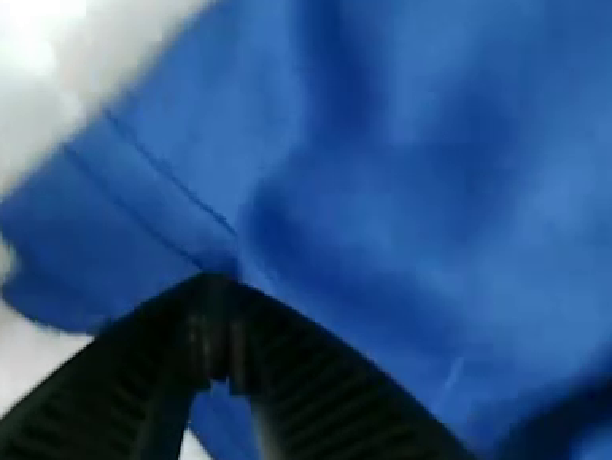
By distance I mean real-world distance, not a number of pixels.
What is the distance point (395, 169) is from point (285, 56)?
30 mm

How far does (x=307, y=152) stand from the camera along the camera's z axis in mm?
132

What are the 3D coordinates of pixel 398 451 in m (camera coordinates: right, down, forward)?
(0.011, 0.027, 0.092)

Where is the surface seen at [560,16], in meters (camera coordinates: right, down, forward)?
(0.044, -0.037, 0.126)

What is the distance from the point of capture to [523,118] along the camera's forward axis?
134 millimetres

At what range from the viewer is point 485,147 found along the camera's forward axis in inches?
5.37

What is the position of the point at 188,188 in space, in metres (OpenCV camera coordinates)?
(-0.022, -0.008, 0.131)

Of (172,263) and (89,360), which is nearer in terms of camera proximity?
(89,360)

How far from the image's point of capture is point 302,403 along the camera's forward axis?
101 millimetres

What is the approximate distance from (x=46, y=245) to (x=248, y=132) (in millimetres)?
45

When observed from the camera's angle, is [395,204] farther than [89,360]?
Yes

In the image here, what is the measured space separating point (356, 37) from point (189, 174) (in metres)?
0.04

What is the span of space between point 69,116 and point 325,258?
0.06m

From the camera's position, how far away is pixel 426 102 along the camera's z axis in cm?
13.1

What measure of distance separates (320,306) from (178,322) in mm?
37

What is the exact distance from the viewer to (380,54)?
12.5cm

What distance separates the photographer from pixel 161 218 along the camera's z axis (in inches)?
5.26

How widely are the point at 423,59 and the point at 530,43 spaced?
0.062 feet

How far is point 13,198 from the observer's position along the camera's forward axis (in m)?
0.13

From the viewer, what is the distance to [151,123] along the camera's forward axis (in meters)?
0.12
